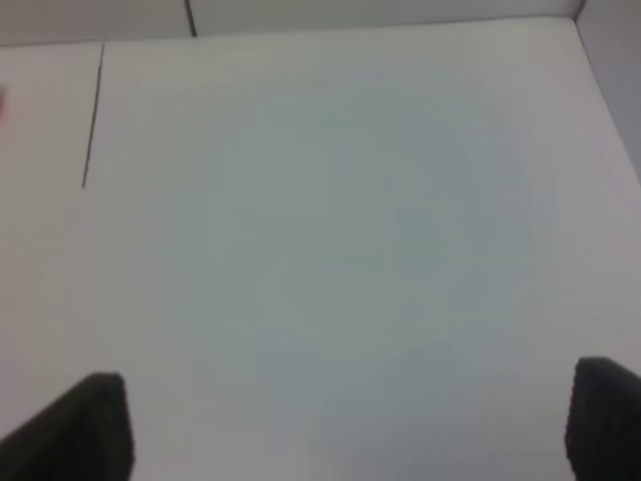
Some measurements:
**The surface at x=265, y=153 and the surface at x=507, y=318: which is further from the camera?
A: the surface at x=507, y=318
B: the surface at x=265, y=153**
B: the surface at x=265, y=153

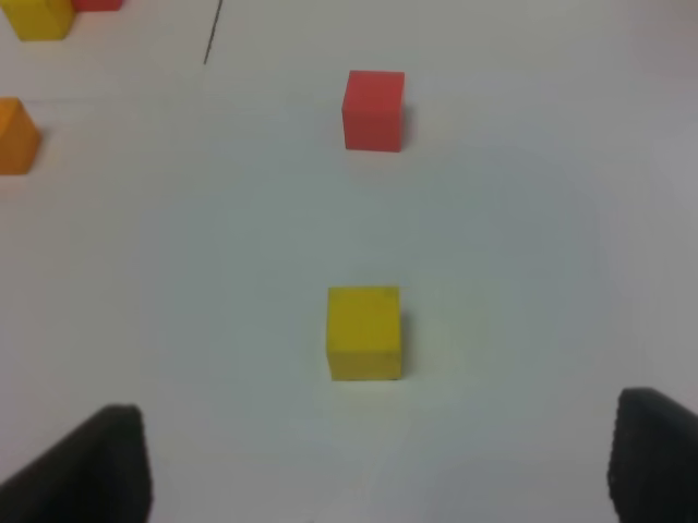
**The surface at x=668, y=422 and the surface at x=199, y=27: which is further from the camera?
A: the surface at x=199, y=27
B: the surface at x=668, y=422**
A: the surface at x=199, y=27

